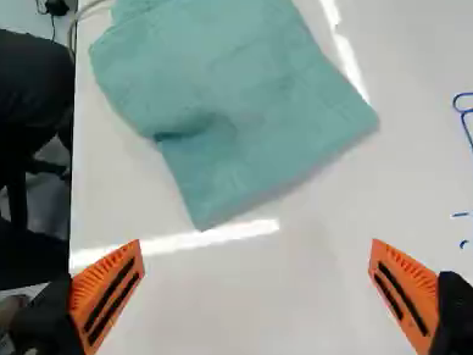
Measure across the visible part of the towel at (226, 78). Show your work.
Real size ≈ 17.3 cm
Endpoints: (144, 136), (305, 23)
Size in the image = √((305 - 144)² + (136 - 23)²) = 197 px
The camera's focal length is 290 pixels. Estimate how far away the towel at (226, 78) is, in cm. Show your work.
Depth = focal length · real size / size in the image = 290 · 17.3 / 197 = 25.5 cm
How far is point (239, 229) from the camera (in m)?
0.223
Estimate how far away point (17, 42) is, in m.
0.507
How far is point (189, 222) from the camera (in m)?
0.228
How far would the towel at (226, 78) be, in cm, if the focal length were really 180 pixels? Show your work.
Depth = focal length · real size / size in the image = 180 · 17.3 / 197 = 15.8 cm
